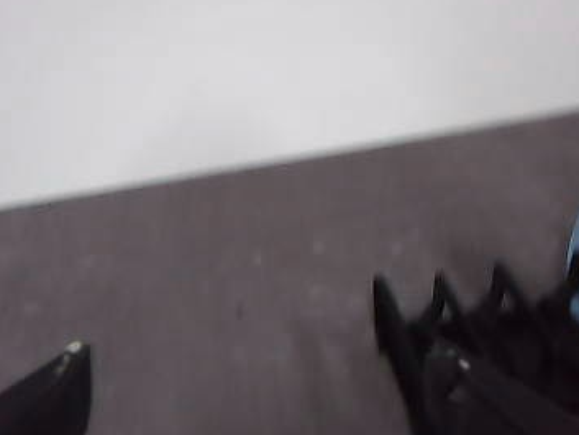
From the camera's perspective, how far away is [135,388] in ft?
2.135

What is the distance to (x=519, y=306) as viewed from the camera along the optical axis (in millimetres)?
593

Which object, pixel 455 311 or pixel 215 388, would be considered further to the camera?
pixel 215 388

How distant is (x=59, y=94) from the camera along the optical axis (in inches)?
33.89

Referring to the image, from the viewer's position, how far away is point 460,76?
0.937 m

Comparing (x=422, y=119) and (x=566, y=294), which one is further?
(x=422, y=119)

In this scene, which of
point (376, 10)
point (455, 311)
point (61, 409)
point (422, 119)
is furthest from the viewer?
point (422, 119)

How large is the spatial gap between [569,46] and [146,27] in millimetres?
518

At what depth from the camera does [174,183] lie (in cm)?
93.6

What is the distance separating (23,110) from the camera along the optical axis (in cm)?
86.3

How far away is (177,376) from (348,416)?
156 mm

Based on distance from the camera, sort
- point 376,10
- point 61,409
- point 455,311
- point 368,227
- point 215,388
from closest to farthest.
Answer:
1. point 61,409
2. point 455,311
3. point 215,388
4. point 368,227
5. point 376,10

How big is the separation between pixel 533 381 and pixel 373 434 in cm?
13.1

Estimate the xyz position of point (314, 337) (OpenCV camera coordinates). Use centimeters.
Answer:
(2.2, 11.0, 68.4)

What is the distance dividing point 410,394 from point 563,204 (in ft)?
1.130

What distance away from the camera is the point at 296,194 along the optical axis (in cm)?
88.5

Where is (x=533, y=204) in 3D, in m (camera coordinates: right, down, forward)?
(0.264, -0.014, 0.820)

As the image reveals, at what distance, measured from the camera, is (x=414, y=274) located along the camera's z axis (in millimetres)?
743

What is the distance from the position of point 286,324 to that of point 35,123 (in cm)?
40.5

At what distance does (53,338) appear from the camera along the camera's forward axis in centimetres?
71.3

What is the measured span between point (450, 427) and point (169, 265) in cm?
69.1

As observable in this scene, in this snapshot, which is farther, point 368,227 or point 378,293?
point 368,227

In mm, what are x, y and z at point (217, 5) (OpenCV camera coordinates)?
(-81, -238, 835)
